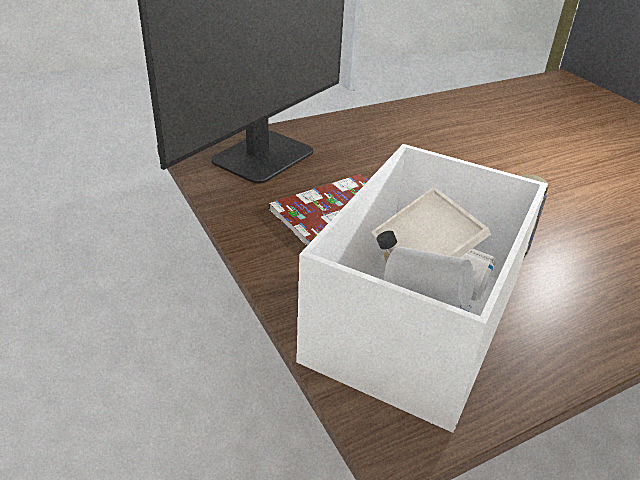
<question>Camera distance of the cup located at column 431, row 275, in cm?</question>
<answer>76</answer>
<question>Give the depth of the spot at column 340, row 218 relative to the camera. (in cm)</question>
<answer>87</answer>
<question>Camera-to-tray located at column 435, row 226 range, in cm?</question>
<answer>93</answer>
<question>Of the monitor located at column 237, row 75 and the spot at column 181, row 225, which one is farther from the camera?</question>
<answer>spot at column 181, row 225</answer>
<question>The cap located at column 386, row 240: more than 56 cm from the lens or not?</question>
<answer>Yes</answer>
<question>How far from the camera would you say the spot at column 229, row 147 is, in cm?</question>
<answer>149</answer>
